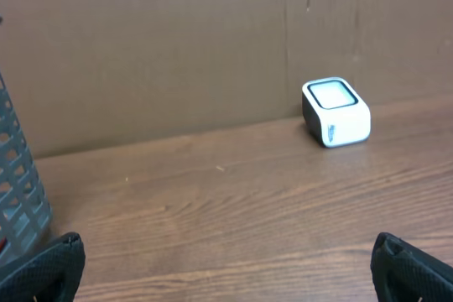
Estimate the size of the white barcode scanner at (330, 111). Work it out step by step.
True span ~ 10.9 cm
Endpoints: (304, 117), (366, 105)
Span in pixels = sqrt((366 - 304)**2 + (117 - 105)**2) = 63 px
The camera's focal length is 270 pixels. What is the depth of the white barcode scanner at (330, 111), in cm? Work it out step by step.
Distance = focal length * true span / span in pixels = 270 * 10.9 / 63 = 46.7 cm
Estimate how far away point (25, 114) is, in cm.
62.0
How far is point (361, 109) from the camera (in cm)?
46.6
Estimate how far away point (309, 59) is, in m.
0.58
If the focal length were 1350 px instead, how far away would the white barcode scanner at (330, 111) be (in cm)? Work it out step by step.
Distance = focal length * true span / span in pixels = 1350 * 10.9 / 63 = 233.6 cm
